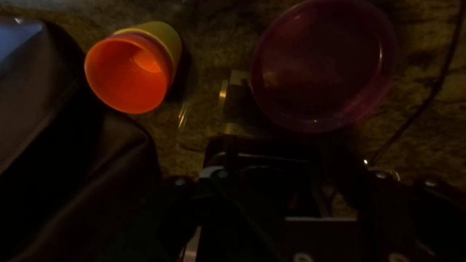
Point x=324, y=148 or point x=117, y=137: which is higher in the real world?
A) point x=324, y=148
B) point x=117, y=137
B
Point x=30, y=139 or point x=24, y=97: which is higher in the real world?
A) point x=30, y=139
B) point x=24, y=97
A
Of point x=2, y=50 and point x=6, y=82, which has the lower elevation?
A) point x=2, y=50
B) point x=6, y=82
A
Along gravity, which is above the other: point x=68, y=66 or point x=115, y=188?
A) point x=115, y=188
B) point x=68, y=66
A
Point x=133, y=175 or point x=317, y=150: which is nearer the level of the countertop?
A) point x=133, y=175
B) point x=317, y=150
B
